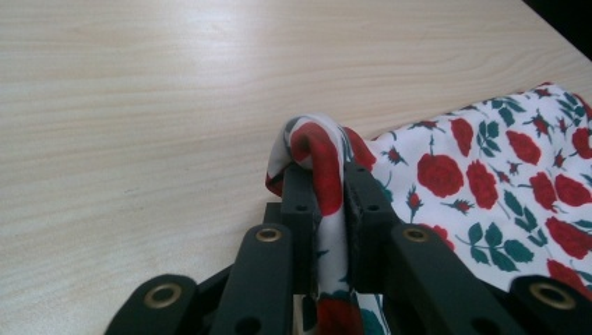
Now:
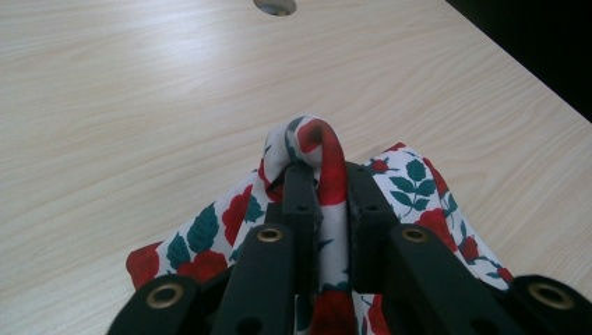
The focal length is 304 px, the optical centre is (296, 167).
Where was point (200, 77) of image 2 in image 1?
[364, 19]
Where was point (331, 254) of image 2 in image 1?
moved
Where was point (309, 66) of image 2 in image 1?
[441, 32]
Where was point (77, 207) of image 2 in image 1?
[299, 84]
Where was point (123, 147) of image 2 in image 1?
[321, 52]
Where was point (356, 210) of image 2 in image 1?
on the gripper
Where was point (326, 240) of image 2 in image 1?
on the gripper
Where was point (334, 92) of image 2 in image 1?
[464, 55]
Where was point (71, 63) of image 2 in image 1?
out of view
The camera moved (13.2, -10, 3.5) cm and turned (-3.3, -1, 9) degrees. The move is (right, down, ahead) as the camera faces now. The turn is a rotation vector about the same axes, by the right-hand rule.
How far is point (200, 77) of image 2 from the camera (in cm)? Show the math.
Same point in image 1: (364, 19)
Lens distortion: small
Corrected for the turn = (364, 19) rotated by (3.3, 1, -9) degrees = (346, -13)
Shift in x = 346 − 200 = 146 px
Pixels from centre = 346 − 296 = 50 px
Depth = (focal length × move right − pixels from centre × move ahead) / shift = (304 × 13.2 − 50 × 3.5) / 146 = (4012.8 − 175) / 146 = 3837.8 / 146 = 26.3 cm
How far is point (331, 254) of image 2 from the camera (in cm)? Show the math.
Same point in image 1: it moved, so can't triangulate
Depth by eye ≈ 7.9 cm
